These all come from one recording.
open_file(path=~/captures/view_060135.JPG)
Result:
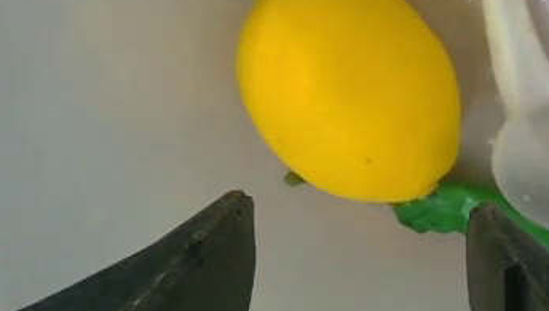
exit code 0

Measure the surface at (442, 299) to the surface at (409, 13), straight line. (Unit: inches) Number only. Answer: 5
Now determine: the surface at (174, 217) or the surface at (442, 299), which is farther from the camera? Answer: surface at (442, 299)
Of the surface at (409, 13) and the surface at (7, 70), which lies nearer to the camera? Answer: surface at (7, 70)
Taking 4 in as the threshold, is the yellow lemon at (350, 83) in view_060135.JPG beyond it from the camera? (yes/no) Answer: yes
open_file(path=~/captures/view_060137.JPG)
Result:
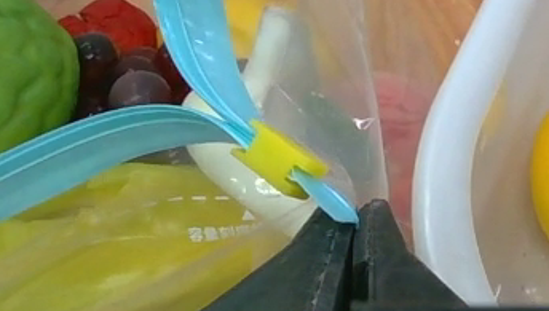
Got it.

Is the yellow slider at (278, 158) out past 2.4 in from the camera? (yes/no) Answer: yes
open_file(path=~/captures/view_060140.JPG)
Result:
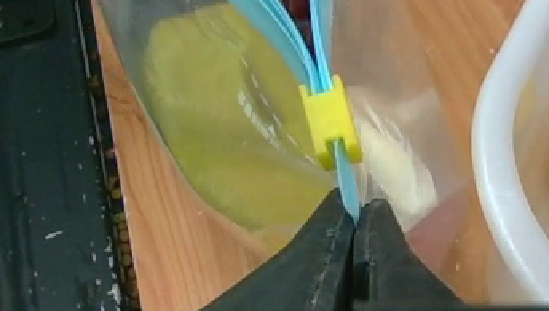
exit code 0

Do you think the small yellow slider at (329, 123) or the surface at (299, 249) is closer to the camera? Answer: surface at (299, 249)
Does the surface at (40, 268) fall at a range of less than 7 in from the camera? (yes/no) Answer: no
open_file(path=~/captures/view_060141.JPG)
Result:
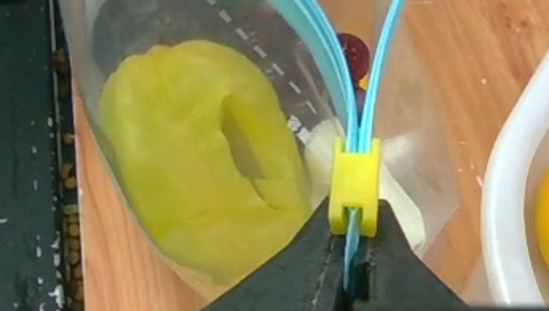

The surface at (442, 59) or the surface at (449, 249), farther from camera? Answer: surface at (442, 59)
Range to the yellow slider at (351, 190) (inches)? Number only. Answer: 4
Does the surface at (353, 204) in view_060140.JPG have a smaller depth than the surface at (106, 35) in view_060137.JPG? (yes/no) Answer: yes
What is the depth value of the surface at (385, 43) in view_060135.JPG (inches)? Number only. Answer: 8
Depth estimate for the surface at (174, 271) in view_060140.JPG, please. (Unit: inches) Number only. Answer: 15
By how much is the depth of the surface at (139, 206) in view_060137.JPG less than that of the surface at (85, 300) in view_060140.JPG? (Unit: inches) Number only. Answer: 7
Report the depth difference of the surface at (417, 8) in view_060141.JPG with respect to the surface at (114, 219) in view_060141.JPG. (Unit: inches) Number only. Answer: 3
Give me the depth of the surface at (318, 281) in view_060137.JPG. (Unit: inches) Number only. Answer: 4
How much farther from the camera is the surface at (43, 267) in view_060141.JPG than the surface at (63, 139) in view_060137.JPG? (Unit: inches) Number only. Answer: 8
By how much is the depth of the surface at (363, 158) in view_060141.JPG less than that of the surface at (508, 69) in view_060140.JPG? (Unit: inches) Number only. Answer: 5
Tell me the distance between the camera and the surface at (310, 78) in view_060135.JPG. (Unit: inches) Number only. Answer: 8
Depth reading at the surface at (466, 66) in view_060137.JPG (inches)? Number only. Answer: 7
